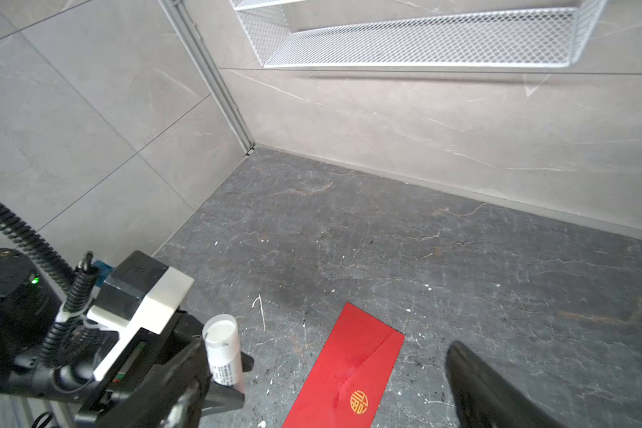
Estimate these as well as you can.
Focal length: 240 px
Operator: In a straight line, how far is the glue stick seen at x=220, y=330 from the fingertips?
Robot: 135 millimeters
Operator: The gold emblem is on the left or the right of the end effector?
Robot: right
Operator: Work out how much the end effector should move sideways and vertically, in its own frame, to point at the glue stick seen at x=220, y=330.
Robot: 84 millimeters left, 77 millimeters down
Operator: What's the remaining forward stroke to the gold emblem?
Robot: 138 millimeters
